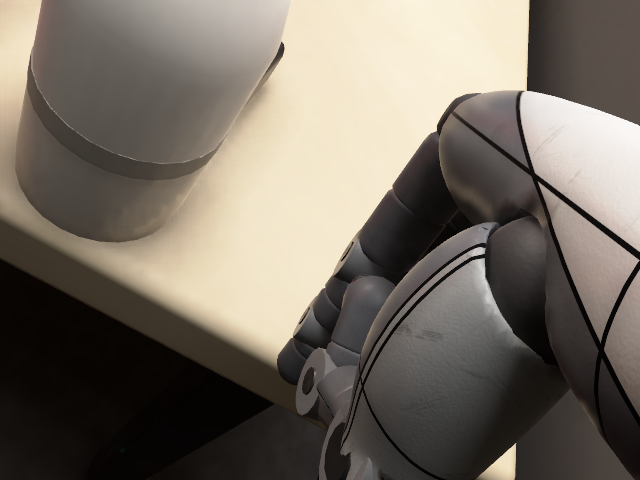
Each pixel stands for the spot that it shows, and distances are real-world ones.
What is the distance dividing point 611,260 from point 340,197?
33.7cm

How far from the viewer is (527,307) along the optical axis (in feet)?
0.264

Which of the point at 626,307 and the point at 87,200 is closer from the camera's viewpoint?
the point at 626,307

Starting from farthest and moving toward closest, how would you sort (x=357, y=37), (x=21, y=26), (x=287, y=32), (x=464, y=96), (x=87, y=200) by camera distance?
1. (x=357, y=37)
2. (x=287, y=32)
3. (x=21, y=26)
4. (x=87, y=200)
5. (x=464, y=96)

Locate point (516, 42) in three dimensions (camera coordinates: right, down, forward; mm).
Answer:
(253, -254, 715)

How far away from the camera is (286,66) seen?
1.455ft

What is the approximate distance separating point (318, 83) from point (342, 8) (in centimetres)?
12.3

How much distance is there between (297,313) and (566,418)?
1.515 ft

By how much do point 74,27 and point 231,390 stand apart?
347 millimetres

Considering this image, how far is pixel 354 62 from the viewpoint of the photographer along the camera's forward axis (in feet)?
1.631

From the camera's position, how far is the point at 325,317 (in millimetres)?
166

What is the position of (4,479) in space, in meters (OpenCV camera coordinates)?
(-0.472, 0.358, 0.832)

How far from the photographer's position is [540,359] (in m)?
0.082

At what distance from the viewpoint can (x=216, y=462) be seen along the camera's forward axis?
3.291 ft

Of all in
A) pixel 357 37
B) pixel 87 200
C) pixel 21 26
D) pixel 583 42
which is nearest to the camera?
pixel 87 200

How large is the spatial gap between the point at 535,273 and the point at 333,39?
1.497ft

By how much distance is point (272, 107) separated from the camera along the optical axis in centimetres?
41.1

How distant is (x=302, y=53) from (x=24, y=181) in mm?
263

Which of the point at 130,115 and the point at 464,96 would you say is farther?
the point at 130,115

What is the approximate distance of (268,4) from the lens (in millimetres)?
196

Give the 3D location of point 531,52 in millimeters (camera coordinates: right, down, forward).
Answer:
(498, -441, 1310)

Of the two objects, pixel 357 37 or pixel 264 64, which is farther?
pixel 357 37

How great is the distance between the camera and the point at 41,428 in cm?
88.8
